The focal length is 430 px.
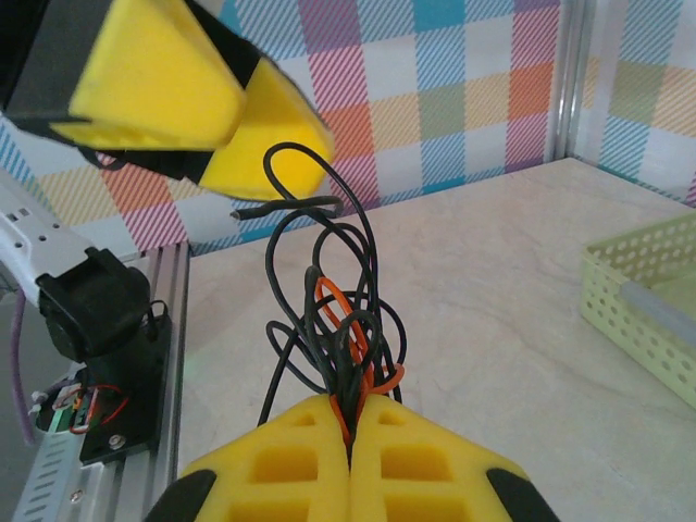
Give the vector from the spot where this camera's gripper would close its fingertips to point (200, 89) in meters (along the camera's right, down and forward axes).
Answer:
(-0.035, -0.076, 0.009)

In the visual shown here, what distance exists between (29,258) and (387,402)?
0.39m

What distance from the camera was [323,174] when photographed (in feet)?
0.48

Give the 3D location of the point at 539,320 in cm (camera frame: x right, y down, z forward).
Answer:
(21.0, 6.2, 45.4)

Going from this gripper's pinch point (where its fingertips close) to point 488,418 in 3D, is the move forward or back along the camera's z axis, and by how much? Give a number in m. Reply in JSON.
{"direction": "forward", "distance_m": 0.274}

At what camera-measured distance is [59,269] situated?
0.38 meters

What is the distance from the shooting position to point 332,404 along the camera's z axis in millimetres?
87

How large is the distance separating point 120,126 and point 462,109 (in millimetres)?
740

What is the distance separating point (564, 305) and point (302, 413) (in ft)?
1.51

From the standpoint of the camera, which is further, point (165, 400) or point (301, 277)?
point (301, 277)

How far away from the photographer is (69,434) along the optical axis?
41.7 cm

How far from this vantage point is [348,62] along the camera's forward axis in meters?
0.66

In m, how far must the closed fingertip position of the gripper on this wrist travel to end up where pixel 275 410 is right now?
0.34

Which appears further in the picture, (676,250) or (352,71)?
(352,71)

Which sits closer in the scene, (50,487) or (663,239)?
(50,487)

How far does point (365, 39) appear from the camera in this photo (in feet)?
2.13

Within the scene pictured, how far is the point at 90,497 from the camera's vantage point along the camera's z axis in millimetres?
359

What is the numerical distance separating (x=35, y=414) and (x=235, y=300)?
244 mm

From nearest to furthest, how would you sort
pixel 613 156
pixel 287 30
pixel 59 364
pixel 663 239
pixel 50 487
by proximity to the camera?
pixel 50 487 < pixel 663 239 < pixel 59 364 < pixel 287 30 < pixel 613 156

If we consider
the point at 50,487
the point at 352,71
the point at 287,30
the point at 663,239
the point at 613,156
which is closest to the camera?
the point at 50,487

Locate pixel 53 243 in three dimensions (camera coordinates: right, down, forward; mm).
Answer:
(-260, -18, 382)

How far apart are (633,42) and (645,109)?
0.10 meters

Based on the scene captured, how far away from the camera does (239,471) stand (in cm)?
6.4

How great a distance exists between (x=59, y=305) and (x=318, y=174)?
32.5cm

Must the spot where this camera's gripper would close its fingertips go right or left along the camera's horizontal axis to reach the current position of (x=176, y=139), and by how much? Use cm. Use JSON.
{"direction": "left", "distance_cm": 4.2}

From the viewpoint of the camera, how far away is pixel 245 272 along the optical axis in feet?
2.05

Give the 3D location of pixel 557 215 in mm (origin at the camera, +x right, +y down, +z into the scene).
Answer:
(313, -68, 621)
